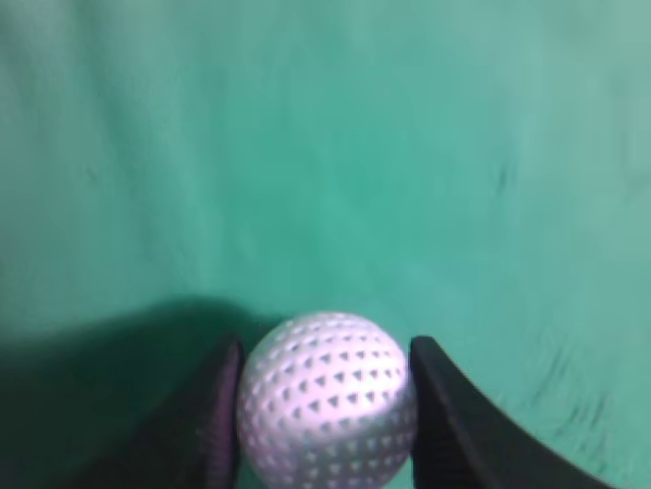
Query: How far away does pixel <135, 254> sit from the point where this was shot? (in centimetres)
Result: 18.1cm
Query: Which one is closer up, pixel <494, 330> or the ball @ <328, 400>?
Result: the ball @ <328, 400>
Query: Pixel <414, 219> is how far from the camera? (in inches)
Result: 6.8in
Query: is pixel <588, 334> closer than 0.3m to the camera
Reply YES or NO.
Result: YES
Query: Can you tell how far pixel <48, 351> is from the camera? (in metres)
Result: 0.190m
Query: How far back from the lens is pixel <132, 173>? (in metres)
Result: 0.175m
